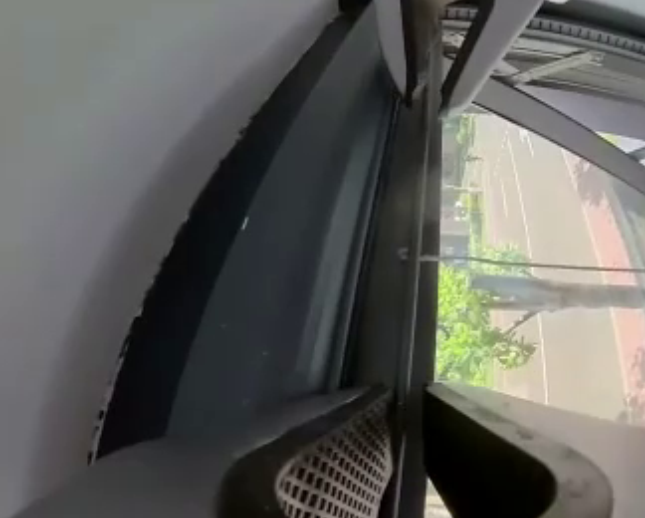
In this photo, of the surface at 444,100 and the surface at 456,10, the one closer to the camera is the surface at 444,100.
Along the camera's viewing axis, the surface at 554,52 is 11 inches out.
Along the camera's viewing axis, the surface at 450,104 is 6 inches out.
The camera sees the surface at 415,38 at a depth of 6 inches.
